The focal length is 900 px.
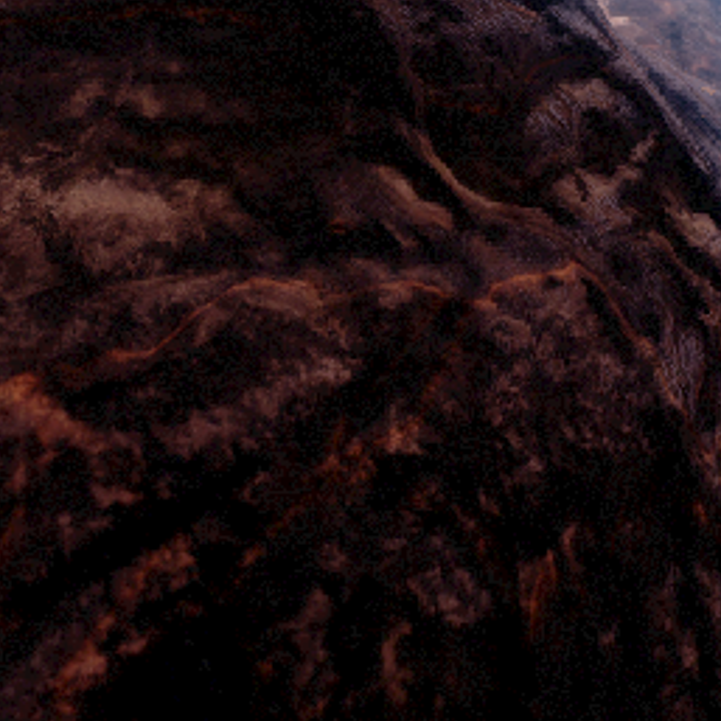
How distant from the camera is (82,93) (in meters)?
0.93

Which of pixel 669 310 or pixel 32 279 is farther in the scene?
pixel 669 310

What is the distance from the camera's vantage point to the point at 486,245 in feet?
3.57

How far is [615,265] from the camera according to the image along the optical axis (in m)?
1.21

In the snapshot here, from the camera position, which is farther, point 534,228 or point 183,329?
point 534,228

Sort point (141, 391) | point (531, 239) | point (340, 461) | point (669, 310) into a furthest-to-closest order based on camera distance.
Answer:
point (669, 310), point (531, 239), point (340, 461), point (141, 391)

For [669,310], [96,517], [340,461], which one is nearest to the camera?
[96,517]

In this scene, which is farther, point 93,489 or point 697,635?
point 697,635

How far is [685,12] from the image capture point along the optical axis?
23.7 meters

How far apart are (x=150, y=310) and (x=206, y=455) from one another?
0.15 meters

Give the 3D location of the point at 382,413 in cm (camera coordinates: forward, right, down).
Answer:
(91, 2, 5)

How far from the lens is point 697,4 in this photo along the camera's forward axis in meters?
23.9

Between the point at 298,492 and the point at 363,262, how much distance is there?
273 mm

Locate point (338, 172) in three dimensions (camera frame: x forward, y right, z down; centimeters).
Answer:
(103, -3, -22)

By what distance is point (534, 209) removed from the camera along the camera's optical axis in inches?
46.4

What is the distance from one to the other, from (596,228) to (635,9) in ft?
82.6

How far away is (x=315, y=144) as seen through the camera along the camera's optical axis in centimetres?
104

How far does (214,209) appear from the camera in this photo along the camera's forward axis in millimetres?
921

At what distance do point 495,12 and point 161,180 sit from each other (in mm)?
764

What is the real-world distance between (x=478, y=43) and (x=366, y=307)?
60 centimetres

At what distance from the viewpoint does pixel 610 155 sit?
138 centimetres

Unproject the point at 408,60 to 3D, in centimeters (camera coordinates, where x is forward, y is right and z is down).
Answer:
(122, 6, -41)

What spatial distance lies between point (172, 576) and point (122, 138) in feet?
1.50
